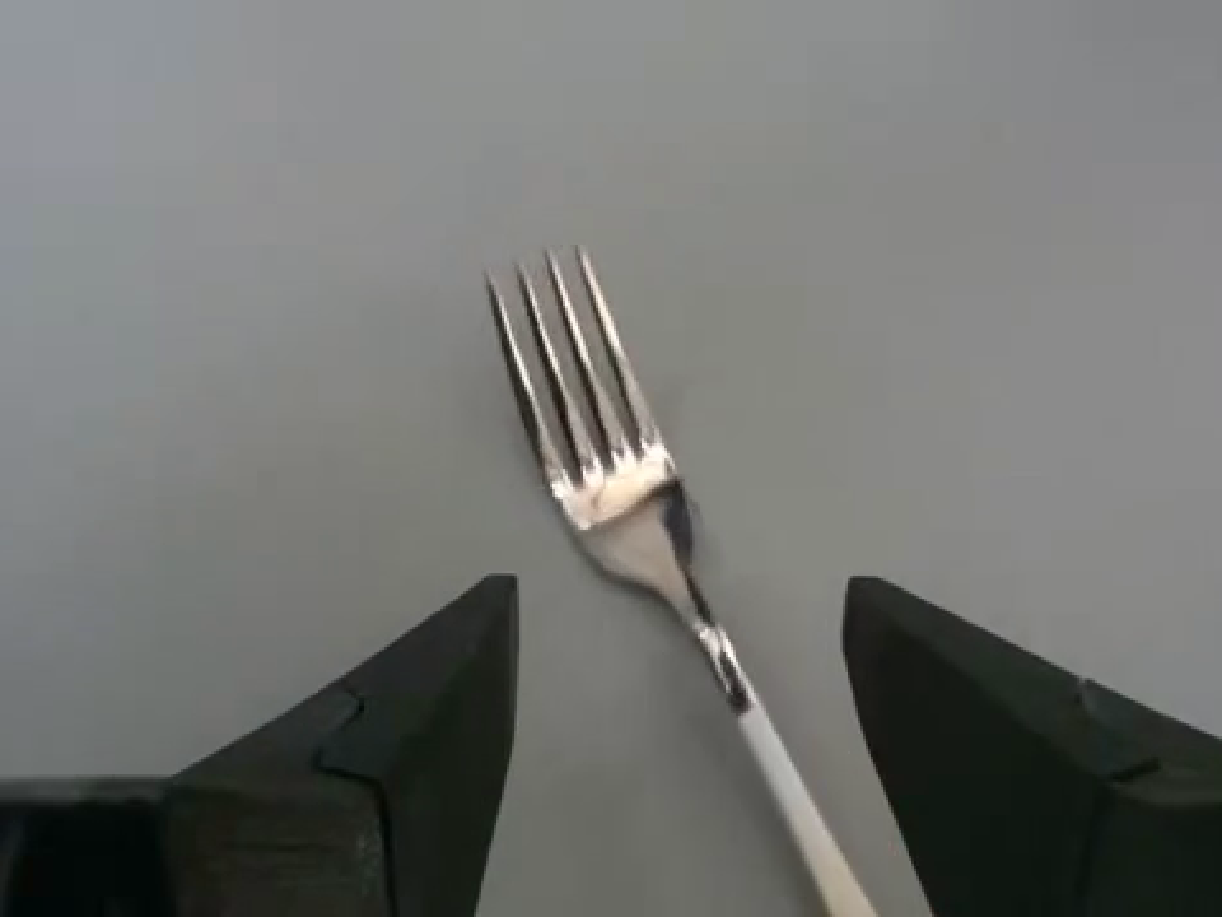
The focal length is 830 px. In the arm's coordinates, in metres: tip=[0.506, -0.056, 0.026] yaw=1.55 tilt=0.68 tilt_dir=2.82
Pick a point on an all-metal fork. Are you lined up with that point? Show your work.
All-metal fork: pixel (612, 480)
Spot straight below the gripper: (645, 625)
Error right in the image ≈ -0.006 m
Error up in the image ≈ 0.022 m
Image right, in the arm's axes = (cos(yaw), sin(yaw)) = (cos(1.55), sin(1.55)) = (0.021, 1.000)
Image up, in the arm's axes = (-sin(yaw), cos(yaw)) = (-1.000, 0.021)
Move = error right * image right + error up * image up = -0.006 * (0.021, 1.000) + 0.022 * (-1.000, 0.021) = (-0.022, -0.006) m
Target = tip + move = (0.506, -0.056) + (-0.022, -0.006) = (0.484, -0.062) m
Length of the move = sqrt((-0.022)^2 + (-0.006)^2) = 0.023 m
Lined up (within 0.02 m)? 0.023 >= 0.02, so no
